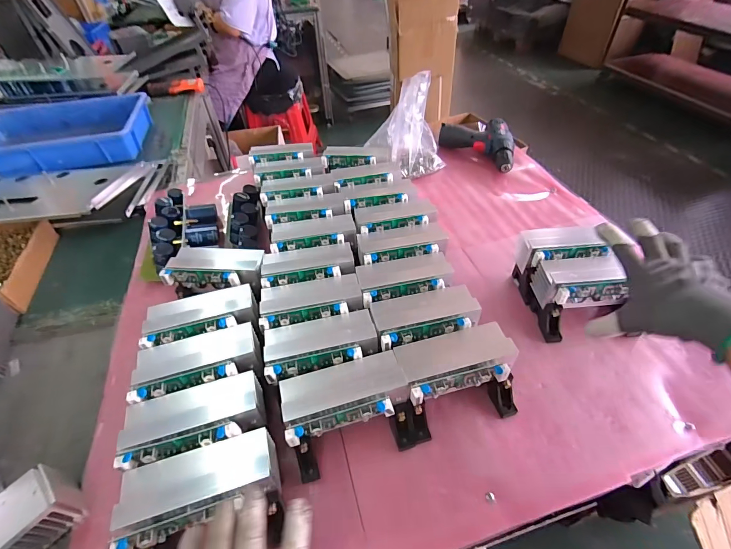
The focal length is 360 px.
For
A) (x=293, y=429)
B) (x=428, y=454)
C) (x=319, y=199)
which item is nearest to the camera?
(x=293, y=429)

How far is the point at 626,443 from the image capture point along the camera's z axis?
39.0 centimetres

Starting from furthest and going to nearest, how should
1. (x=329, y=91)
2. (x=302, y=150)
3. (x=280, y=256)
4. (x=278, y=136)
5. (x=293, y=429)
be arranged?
(x=329, y=91)
(x=278, y=136)
(x=302, y=150)
(x=280, y=256)
(x=293, y=429)

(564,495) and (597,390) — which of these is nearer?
(564,495)

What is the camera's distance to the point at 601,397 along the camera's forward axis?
43.2 centimetres

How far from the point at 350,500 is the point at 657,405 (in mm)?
374

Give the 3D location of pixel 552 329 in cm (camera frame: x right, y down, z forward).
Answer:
(25.6, 7.5, 48.8)

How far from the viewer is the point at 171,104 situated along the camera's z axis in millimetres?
1191

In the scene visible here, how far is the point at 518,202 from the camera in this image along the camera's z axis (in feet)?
2.36

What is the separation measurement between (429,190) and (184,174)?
59.6cm

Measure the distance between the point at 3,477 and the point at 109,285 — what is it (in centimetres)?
29.0

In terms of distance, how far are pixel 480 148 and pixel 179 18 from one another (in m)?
1.55

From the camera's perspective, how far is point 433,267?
510 mm

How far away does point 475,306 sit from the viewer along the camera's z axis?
43.6cm

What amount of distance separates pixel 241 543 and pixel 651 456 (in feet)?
1.36

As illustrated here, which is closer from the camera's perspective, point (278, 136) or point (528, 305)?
point (528, 305)

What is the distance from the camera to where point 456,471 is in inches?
15.13

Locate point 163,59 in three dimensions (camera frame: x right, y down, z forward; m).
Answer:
(-0.724, -0.770, 1.284)

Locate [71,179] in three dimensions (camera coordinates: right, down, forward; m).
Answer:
(-0.638, -0.206, 0.776)

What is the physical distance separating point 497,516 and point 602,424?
0.546ft

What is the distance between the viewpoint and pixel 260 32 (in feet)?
5.58

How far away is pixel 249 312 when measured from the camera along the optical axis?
45.5 cm

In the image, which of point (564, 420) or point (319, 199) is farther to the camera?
point (319, 199)
